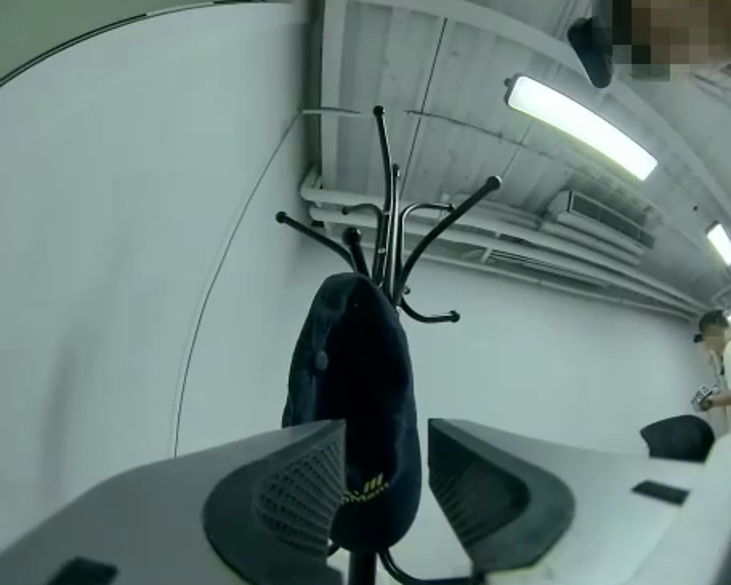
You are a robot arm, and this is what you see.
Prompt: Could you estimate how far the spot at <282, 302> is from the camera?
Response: The spot at <282, 302> sits about 64.5 in away.

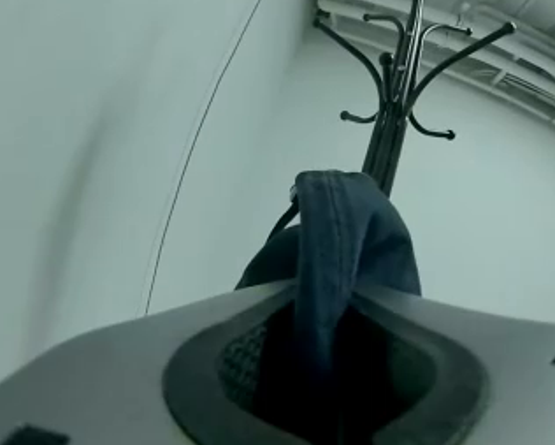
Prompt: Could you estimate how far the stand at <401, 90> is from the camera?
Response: The stand at <401, 90> sits about 15.5 in away.

